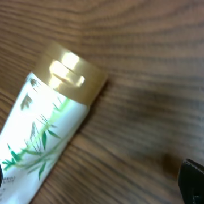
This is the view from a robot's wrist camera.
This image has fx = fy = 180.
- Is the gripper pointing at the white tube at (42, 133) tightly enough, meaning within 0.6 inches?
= No.
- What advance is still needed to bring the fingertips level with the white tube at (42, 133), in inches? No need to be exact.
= 1
